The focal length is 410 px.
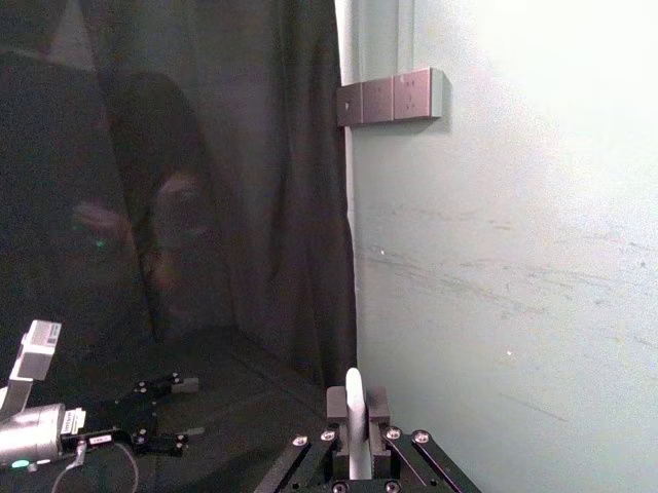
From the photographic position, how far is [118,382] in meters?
0.775

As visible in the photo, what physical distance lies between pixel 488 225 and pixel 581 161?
182mm

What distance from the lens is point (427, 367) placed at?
0.905 m

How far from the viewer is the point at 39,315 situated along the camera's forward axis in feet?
2.579

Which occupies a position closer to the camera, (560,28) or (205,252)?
(560,28)

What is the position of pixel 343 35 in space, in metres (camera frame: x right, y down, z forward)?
(0.034, -0.471, 0.893)

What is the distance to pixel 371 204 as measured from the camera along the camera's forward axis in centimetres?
95.0

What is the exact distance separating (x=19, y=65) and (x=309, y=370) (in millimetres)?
878

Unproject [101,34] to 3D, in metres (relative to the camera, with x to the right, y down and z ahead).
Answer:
(-0.409, -0.384, 0.721)

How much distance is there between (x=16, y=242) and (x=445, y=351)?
0.862 m

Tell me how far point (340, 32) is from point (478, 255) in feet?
1.875

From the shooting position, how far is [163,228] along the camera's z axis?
86.6cm

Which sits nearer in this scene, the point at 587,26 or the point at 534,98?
the point at 587,26

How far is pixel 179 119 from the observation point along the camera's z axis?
82.2cm

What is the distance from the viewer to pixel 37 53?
2.242 feet

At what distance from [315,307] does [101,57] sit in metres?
0.697

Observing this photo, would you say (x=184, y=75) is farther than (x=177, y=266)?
No

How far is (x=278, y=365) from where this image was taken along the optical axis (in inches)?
31.76

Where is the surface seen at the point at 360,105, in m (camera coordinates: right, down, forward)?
(0.069, -0.306, 0.871)

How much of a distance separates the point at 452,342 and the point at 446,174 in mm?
347

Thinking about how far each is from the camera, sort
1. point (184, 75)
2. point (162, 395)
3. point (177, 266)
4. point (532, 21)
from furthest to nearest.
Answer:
point (177, 266) → point (184, 75) → point (532, 21) → point (162, 395)

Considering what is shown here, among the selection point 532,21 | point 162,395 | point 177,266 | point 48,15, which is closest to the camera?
point 162,395

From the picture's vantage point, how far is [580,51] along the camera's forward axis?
57.8cm
